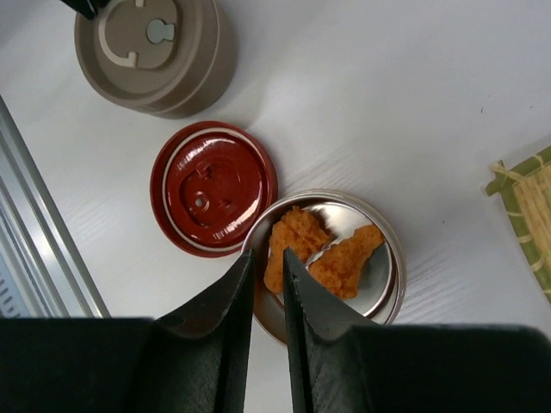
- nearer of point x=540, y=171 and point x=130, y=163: point x=540, y=171
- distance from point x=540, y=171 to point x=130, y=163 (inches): 13.2
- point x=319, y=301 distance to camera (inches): 3.5
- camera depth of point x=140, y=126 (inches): 12.9
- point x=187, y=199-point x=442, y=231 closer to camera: point x=442, y=231
